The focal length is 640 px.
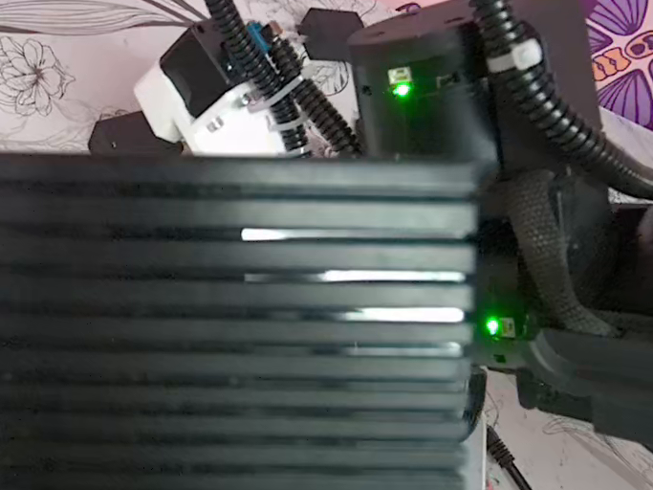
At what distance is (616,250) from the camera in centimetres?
23.6

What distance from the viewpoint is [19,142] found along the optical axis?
0.364 m

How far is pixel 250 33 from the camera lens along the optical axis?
249mm

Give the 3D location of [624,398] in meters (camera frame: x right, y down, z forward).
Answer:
(0.079, 0.040, 0.212)

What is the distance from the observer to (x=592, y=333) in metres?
0.214

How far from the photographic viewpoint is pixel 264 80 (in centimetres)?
25.2

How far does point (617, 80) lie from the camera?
2.540 feet

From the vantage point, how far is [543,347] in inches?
8.66

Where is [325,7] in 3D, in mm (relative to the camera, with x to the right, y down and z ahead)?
(-9, -206, 613)

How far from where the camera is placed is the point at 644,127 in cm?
82.4

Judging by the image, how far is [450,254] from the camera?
7.3 cm

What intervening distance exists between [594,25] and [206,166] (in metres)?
0.732

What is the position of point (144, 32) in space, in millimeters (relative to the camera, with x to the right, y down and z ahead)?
(-140, -152, 470)
